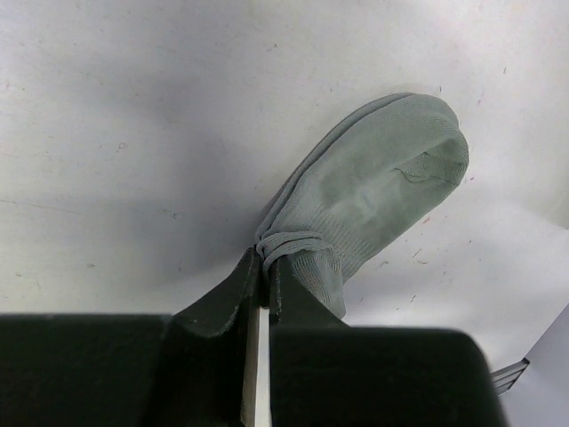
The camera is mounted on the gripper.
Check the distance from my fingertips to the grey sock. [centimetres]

About 6.4 cm.

